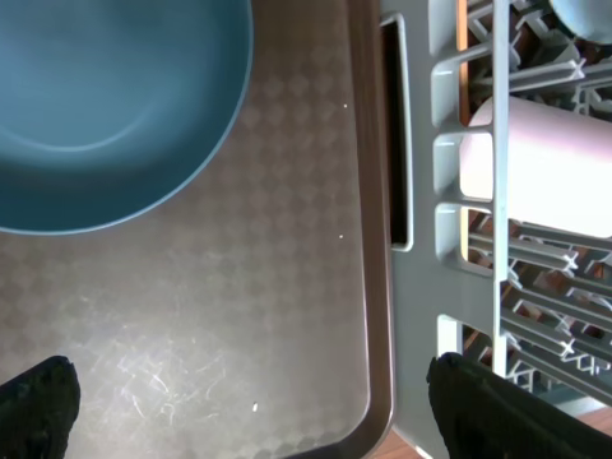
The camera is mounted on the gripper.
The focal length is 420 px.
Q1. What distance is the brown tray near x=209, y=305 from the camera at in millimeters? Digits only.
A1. 280

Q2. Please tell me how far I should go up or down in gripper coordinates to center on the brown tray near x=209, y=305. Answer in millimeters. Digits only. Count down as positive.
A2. 97

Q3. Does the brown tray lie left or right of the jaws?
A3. left

